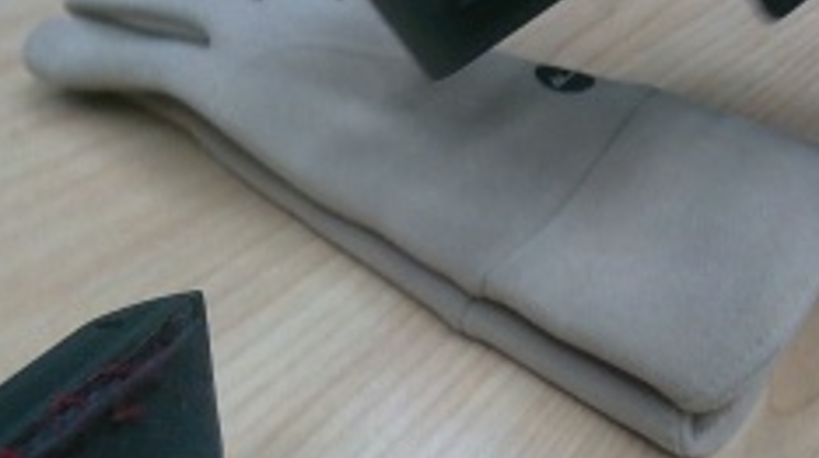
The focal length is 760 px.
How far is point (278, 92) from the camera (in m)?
0.198
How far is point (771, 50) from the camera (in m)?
0.273
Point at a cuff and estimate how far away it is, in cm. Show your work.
Location: (677, 249)
Opposite edges: (581, 185), (807, 311)
Apparent size = √((807 − 581)² + (311 − 185)²) = 259 px
Physical size ≈ 5.6 cm
Distance = focal length × physical size / apparent size = 760 × 5.6 / 259 = 16.4 cm
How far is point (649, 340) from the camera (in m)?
0.152
